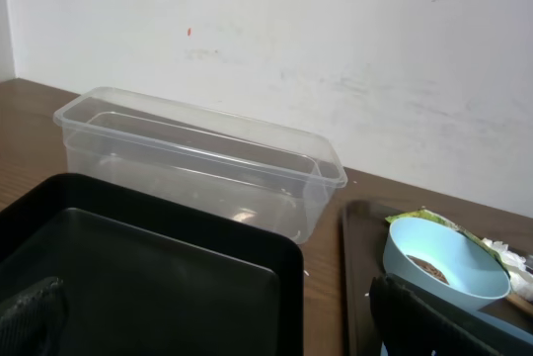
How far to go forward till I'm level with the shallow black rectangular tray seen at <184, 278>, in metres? About 0.165 m, forward only.
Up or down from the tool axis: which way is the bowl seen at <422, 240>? In the gripper's frame, the vertical direction toward the bowl seen at <422, 240> is down.
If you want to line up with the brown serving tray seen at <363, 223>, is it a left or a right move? Right!
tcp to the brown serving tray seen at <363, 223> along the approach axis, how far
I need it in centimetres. Around 30.7 cm forward.
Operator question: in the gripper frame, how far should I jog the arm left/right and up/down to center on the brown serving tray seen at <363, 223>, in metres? The in-plane displacement from the gripper axis to the brown serving tray seen at <363, 223> amounts to 0.202 m right and 0.184 m down.
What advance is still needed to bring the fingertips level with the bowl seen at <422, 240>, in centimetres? It's 25.1 cm.
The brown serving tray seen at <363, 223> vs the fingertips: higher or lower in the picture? In the picture, the brown serving tray seen at <363, 223> appears higher than the fingertips.
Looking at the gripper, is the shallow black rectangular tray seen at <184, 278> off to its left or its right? Confirmed: left.
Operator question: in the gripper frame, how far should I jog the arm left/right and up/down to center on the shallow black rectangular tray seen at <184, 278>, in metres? The gripper should go 0.035 m left and 0.150 m down.
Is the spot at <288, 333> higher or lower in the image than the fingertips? The spot at <288, 333> is lower in the image.
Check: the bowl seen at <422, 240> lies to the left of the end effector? no
